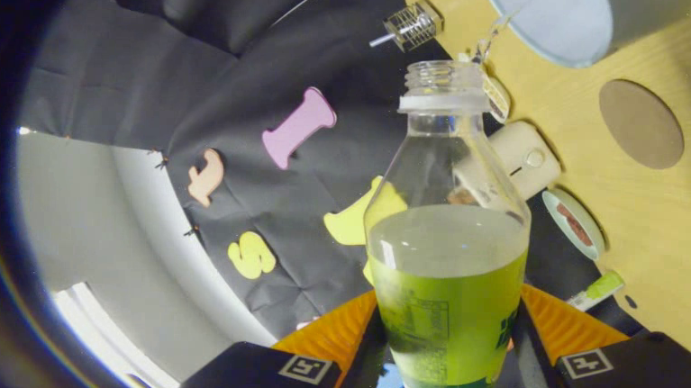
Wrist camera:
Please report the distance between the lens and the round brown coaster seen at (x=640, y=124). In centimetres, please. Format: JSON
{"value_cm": 15.3}

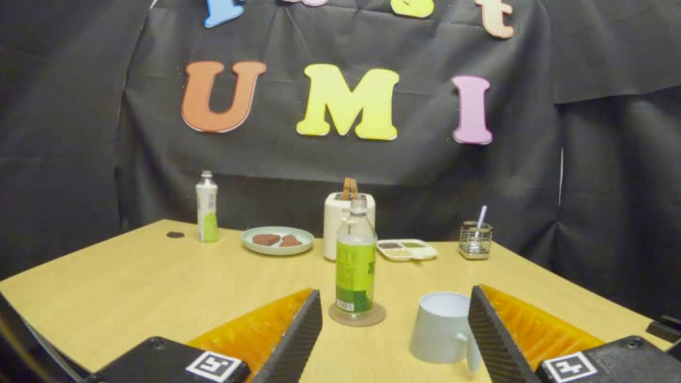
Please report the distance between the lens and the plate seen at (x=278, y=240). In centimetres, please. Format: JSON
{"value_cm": 85.3}

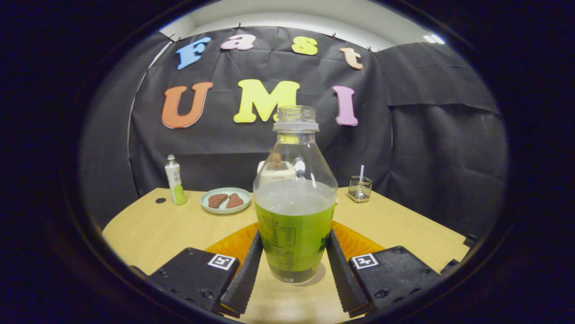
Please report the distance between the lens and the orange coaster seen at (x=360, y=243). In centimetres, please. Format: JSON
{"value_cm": 8.7}

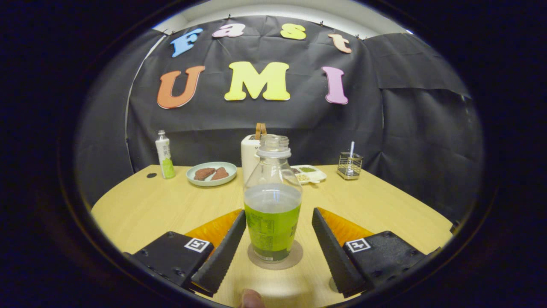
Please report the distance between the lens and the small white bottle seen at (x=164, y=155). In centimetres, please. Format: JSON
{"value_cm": 39.7}

